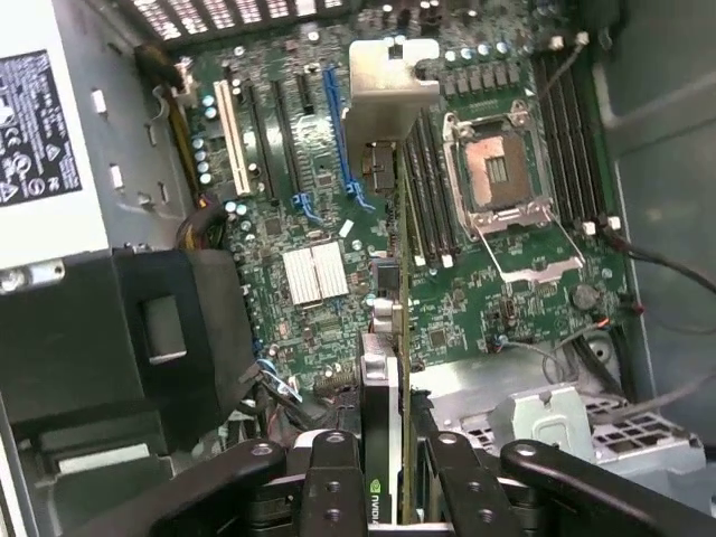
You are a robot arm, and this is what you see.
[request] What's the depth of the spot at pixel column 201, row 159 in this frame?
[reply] 33.4 centimeters.
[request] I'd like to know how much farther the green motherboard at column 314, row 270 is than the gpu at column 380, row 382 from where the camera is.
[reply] 20.9 centimeters.
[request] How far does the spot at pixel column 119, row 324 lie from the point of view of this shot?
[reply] 20.0 centimeters.
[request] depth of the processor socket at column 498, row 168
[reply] 35.0 centimeters.
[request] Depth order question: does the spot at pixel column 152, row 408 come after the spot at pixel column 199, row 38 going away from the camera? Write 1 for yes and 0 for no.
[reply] 0
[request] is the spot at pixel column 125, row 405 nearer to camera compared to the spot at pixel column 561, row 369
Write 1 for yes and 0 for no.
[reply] 1
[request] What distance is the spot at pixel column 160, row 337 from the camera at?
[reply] 21.7 centimeters.
